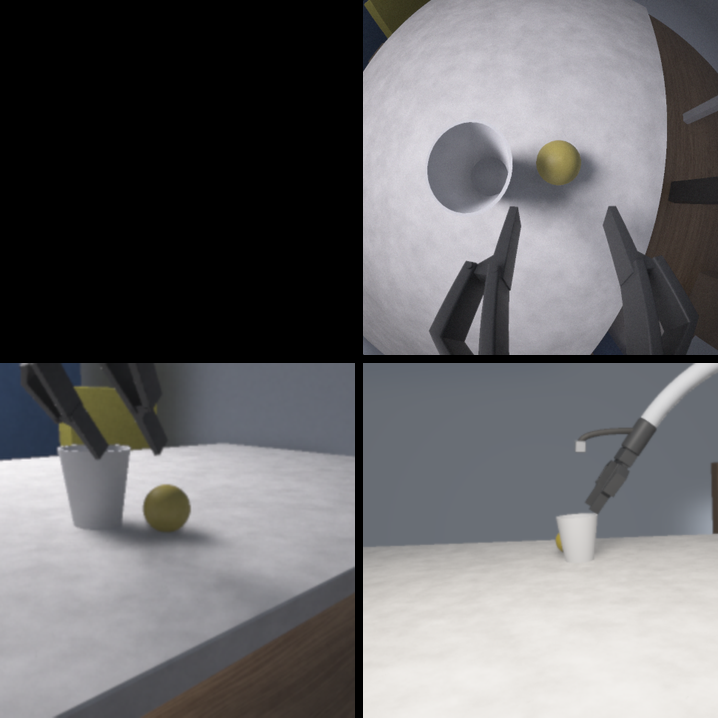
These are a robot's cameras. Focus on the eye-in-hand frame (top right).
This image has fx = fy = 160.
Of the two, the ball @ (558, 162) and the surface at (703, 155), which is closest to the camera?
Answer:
The ball @ (558, 162).
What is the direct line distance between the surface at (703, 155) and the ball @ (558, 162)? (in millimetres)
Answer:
~2461 millimetres.
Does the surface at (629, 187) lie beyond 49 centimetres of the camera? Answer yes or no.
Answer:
No.
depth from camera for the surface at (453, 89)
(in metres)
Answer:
~0.231 metres.
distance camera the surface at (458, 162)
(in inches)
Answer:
~7.0 inches.
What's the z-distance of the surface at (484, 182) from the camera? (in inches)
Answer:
~8.5 inches.
